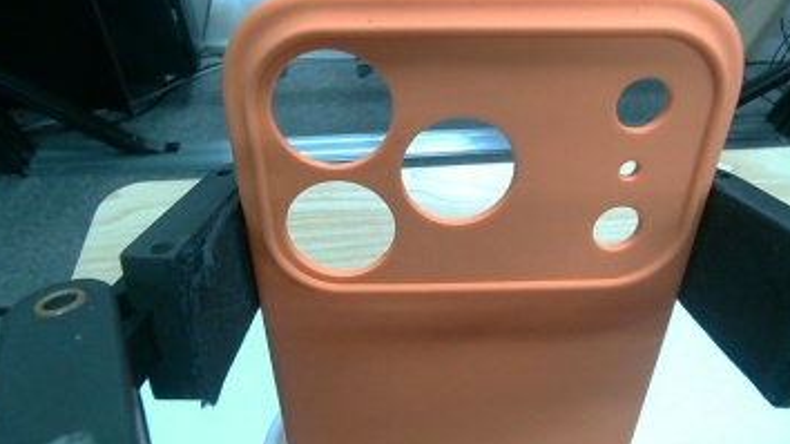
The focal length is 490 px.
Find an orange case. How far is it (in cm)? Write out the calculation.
Position in the image: (480, 342)
Opposite edges: (246, 213), (699, 213)
Span in the image = 699 - 246 = 453 px
Real span: about 7.5 cm
Distance from the camera = focal length * real span / span in the image = 490 * 7.5 / 453 = 8.1 cm
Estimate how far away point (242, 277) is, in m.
0.082
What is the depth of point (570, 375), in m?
0.095
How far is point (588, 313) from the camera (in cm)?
8.8
